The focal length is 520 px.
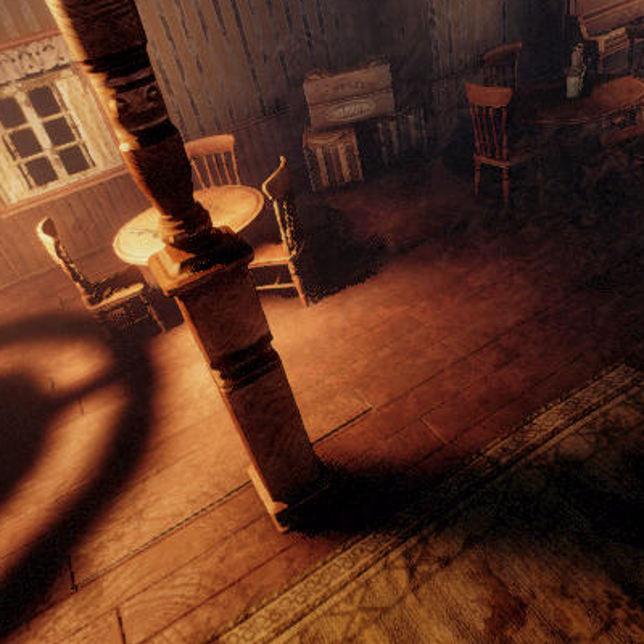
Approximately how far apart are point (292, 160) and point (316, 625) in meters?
6.17

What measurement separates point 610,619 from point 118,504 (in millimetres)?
2732

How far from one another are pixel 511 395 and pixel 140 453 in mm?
2519

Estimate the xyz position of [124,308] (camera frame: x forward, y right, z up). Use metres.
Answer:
(4.80, -1.82, 0.14)

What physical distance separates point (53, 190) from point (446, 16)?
5.17 meters

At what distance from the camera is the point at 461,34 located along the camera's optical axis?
6292mm

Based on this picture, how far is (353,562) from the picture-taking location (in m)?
2.66

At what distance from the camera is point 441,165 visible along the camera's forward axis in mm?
6408

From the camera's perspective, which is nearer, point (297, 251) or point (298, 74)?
point (297, 251)

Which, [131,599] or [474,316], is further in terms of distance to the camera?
[474,316]

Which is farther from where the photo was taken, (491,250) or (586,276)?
(491,250)

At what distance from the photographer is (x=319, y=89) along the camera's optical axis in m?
6.22

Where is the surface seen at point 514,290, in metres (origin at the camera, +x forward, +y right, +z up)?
(4.11, 1.55, 0.26)

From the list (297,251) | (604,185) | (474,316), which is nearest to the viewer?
(474,316)

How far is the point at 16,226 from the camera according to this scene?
6.10 meters

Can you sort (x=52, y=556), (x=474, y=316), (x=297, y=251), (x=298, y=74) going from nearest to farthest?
(x=52, y=556) → (x=474, y=316) → (x=297, y=251) → (x=298, y=74)

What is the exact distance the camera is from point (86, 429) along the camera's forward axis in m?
3.96

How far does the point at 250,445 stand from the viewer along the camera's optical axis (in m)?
2.54

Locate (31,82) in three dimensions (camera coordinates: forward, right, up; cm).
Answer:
(551, -315, 261)

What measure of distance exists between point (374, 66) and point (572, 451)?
16.5 feet

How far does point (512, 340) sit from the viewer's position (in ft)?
12.1

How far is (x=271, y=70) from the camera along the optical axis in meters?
6.66

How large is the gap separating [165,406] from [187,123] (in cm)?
410
